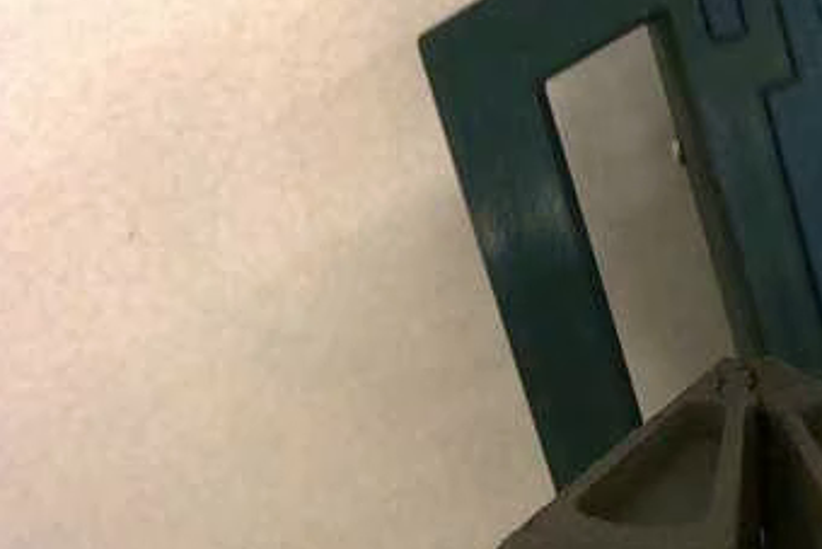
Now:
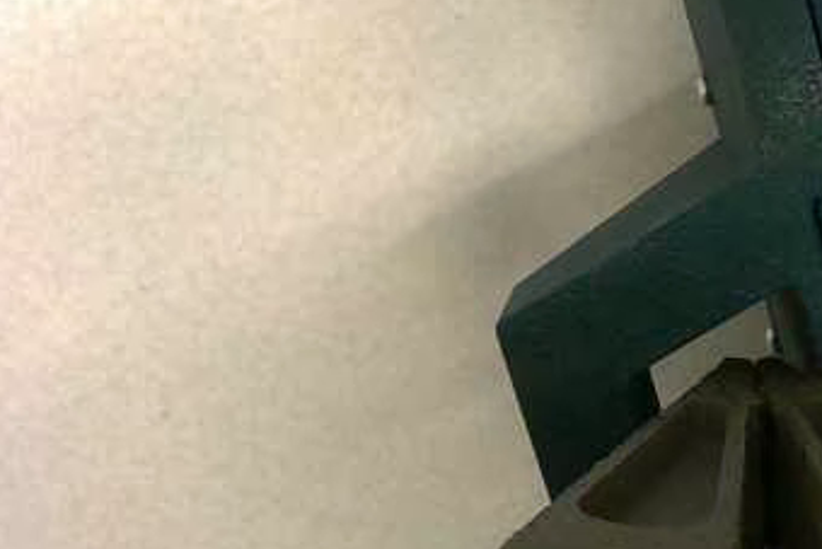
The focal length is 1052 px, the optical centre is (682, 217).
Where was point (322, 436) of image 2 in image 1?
[274, 258]
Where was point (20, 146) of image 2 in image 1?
out of view
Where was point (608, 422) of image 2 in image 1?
[517, 133]
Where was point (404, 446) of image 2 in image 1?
[349, 268]
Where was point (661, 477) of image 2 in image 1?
on the gripper
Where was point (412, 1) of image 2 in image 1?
out of view
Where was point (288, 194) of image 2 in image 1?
[247, 32]
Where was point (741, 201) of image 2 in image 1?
out of view
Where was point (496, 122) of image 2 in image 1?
out of view
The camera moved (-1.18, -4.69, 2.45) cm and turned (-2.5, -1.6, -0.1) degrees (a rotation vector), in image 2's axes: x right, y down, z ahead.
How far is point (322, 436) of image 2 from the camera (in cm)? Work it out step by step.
Same point in image 1: (274, 258)
Lens distortion: small
Without the rotation = (274, 258) rotated by (2.5, 1.6, 0.1) degrees = (308, 211)
Parallax in y = 211 - 436 = -225 px
Pixels from centre = 211 - 217 = -6 px
Depth = (focal length * move down - pixels from centre * move ahead) / parallax = (1052 * (-4.69) - (-6) * 2.45) / (-225) = (-4933.88 - (-14.7)) / (-225) = -4919.18 / (-225) = 21.9 cm
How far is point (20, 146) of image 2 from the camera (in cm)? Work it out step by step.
Same point in image 1: out of view, so can't triangulate
Depth by eye ≈ 20.5 cm
